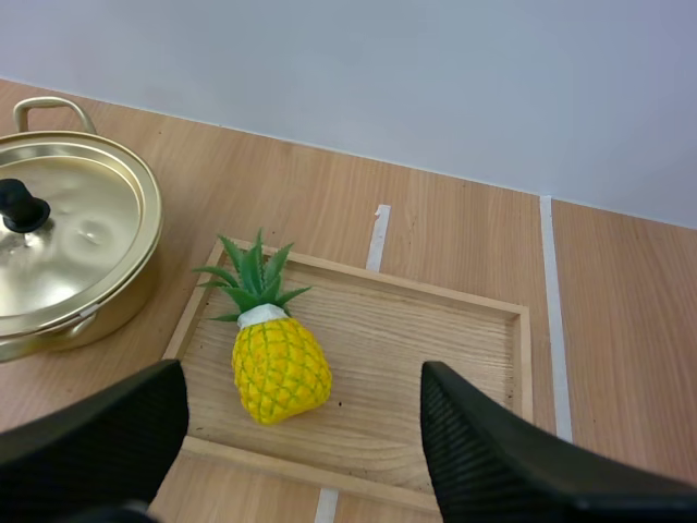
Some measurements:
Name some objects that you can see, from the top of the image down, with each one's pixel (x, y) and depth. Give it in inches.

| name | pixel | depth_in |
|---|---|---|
| gold metal pot | [81, 220] | 11.2 |
| wooden tray | [375, 331] | 13.2 |
| yellow toy pineapple | [281, 371] | 10.0 |

